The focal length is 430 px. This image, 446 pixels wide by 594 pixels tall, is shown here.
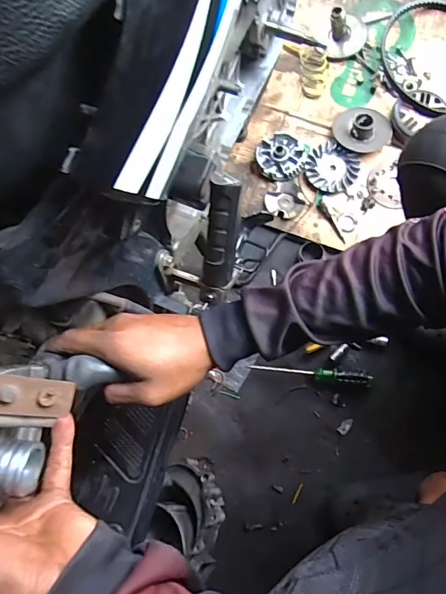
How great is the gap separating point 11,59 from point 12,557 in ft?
0.81

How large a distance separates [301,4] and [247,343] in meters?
0.93

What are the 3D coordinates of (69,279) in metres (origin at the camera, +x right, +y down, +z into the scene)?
(-0.112, -0.014, 0.358)

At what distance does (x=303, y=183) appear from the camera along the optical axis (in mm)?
832

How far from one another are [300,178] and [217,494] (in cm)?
58.3

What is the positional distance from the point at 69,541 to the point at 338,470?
559 millimetres

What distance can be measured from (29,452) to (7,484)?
21 mm

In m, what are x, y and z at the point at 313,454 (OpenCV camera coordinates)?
(0.168, 0.278, 0.742)

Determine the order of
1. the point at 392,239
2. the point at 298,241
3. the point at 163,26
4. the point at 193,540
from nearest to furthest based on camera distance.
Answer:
the point at 163,26, the point at 392,239, the point at 193,540, the point at 298,241

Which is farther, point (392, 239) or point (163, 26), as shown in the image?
point (392, 239)

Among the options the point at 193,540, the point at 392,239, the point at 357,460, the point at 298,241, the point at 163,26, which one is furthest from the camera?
the point at 298,241

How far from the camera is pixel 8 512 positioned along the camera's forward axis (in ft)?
1.06

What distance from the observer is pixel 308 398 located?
2.496ft

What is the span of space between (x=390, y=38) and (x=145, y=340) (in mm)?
899

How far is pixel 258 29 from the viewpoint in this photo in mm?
609

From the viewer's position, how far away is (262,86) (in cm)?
68.0

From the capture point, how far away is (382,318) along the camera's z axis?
363 mm

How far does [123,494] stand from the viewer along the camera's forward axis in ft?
1.72

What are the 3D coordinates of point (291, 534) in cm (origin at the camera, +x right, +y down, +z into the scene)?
(12.3, 39.7, 70.8)

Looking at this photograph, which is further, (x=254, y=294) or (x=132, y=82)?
(x=254, y=294)

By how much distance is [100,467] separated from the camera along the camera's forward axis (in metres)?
0.54

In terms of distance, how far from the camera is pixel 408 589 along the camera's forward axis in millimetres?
363
